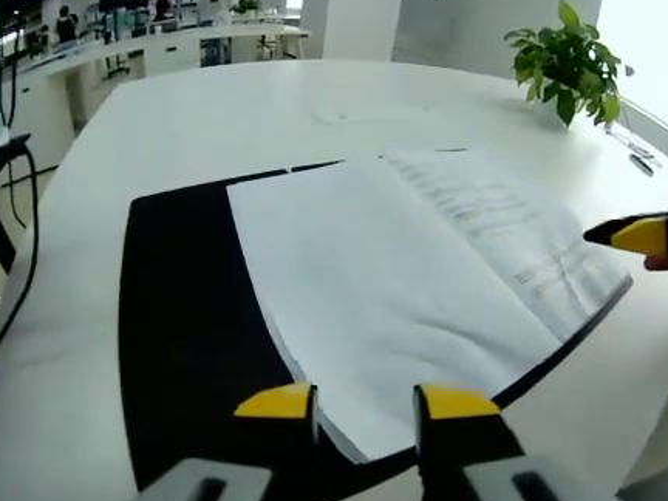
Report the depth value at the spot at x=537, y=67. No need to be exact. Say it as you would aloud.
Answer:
Six hundred fifty-eight millimetres.
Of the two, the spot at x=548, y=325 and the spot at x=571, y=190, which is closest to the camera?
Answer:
The spot at x=548, y=325.
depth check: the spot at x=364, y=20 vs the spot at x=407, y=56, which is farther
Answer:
The spot at x=407, y=56.
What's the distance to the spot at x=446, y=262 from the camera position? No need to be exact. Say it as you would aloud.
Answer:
Two hundred sixty-two millimetres.
